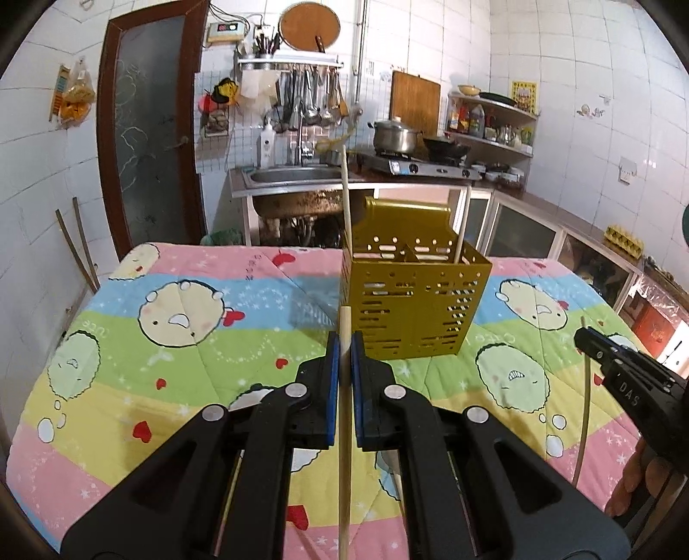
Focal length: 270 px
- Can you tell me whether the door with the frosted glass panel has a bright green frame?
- No, the frame of that door is dark brown.
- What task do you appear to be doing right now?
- Putting chopstick-like sticks into a holder
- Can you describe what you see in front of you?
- My gripper is holding a thin wooden stick in front of a slotted gold holder on a colourful cartoon-print quilt, with a white-tiled kitchen behind it.
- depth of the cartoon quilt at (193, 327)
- It's 30.2 centimeters away.
